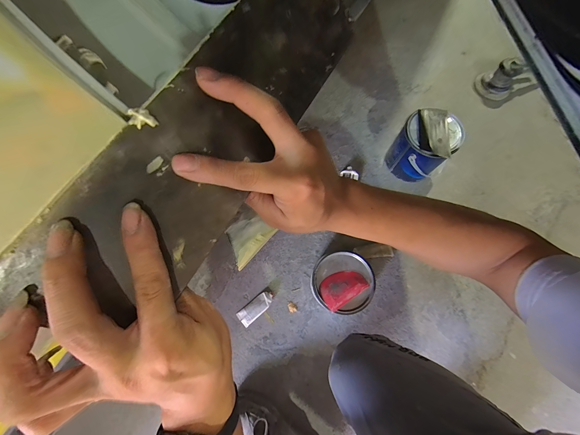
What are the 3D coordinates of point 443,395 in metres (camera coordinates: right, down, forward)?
(0.226, 0.263, 0.362)

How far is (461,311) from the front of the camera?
2.134 ft

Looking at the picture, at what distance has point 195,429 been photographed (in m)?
0.186

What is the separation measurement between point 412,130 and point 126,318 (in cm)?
70.4

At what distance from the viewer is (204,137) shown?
170mm

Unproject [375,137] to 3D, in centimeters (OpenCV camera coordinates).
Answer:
(28.1, -26.3, 80.5)

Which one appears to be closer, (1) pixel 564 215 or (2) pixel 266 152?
(2) pixel 266 152

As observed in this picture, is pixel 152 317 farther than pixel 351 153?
No

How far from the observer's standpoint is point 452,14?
1056 mm

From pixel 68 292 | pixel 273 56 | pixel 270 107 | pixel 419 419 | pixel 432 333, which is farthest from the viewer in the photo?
pixel 432 333

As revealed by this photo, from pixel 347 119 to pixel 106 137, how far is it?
0.812 m

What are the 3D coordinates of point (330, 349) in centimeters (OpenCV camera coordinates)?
(10.4, 33.9, 63.4)

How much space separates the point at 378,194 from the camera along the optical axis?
26.7 centimetres

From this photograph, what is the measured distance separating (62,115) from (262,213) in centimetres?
13.7

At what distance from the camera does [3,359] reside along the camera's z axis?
11.2 cm

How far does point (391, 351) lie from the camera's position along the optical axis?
416 mm

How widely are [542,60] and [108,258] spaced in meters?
0.608

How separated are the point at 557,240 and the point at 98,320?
995 millimetres

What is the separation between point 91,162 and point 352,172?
68.7cm

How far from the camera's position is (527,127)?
2.342 feet

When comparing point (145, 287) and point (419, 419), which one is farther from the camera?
point (419, 419)

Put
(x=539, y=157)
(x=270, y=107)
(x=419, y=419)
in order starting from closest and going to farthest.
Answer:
(x=270, y=107) → (x=419, y=419) → (x=539, y=157)

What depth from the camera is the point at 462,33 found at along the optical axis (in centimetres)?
102.4
